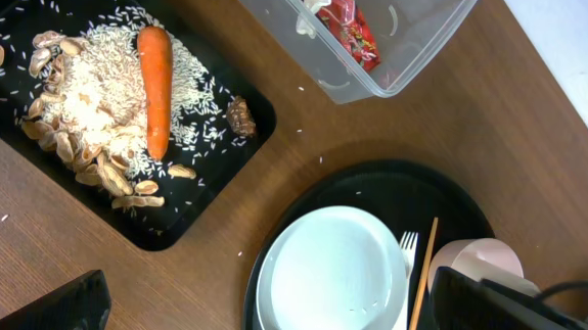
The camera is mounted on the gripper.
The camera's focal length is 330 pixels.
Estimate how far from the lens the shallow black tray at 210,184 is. 354 mm from the camera.
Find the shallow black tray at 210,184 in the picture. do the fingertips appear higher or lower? In the picture, the fingertips appear lower than the shallow black tray at 210,184.
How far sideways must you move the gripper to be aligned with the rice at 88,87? Close to 175 mm to the left.
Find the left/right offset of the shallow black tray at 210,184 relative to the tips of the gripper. My estimate is 67 mm to the left.
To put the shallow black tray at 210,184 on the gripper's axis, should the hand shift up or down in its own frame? It's down.
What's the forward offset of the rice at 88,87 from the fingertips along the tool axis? About 243 mm along the axis.
